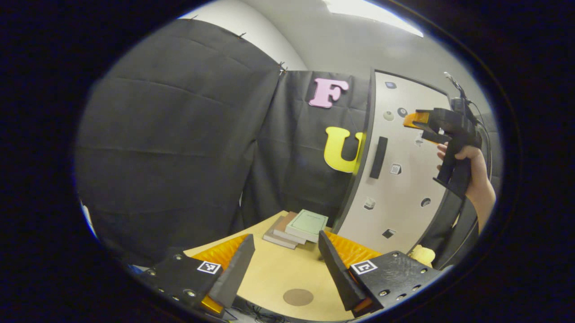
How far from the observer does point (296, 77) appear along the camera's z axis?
107.1 centimetres

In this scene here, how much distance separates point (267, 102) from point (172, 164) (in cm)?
88.0

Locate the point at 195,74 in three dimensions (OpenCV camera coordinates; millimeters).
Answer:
(-522, -586, 545)

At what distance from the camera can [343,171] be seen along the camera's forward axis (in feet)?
2.855

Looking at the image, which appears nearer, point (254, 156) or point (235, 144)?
point (235, 144)

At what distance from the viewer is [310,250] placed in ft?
1.888

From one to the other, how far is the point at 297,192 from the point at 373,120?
747 millimetres

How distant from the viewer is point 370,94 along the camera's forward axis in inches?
16.56

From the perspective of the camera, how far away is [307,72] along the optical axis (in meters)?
1.052

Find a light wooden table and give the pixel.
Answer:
(278, 273)

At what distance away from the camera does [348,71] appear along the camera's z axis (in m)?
2.062

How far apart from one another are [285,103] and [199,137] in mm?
726

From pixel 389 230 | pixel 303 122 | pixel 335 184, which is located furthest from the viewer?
pixel 303 122

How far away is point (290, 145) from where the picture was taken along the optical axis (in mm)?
1035

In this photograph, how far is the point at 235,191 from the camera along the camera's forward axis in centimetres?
102.1

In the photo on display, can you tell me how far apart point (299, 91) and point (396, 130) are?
917 mm

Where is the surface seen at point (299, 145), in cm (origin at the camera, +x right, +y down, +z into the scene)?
(9.7, -14.6, 100.8)

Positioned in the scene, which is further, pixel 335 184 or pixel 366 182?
pixel 335 184
